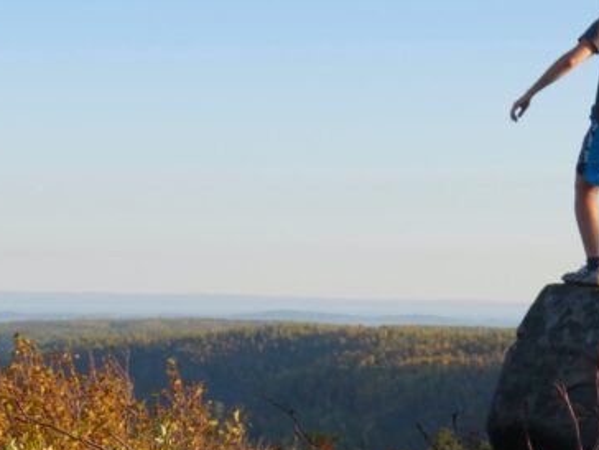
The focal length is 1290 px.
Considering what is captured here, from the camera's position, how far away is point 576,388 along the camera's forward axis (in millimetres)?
11502

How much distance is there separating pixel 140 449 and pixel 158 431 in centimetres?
86

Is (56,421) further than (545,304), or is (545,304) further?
(545,304)

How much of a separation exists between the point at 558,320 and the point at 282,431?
48.4 metres

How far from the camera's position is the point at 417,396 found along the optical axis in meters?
70.9

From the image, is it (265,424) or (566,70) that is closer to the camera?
(566,70)

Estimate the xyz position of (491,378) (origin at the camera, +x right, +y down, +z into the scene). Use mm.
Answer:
(10324, 8282, 70756)

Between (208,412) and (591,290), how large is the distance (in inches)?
143

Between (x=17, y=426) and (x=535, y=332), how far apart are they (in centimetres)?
504

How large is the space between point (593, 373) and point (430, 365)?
65.7 m

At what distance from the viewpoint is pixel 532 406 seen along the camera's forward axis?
11.7 metres

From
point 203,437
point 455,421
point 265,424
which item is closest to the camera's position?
point 455,421

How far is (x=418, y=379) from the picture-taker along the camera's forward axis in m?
73.8

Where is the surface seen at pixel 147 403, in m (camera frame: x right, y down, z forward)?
(-1.39, 1.62, 11.71)

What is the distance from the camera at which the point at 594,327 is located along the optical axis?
11.5 metres

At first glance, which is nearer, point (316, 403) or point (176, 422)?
point (176, 422)

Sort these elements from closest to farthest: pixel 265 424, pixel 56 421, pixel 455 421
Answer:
pixel 455 421 → pixel 56 421 → pixel 265 424

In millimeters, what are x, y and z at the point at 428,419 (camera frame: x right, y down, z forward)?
(6655, 10038, 67319)

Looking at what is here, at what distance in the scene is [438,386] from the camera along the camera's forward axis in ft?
234

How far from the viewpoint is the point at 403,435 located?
2534 inches

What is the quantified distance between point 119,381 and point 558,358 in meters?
3.90

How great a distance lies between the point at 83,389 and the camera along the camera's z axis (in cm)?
1111

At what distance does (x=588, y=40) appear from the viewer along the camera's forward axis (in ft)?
35.4
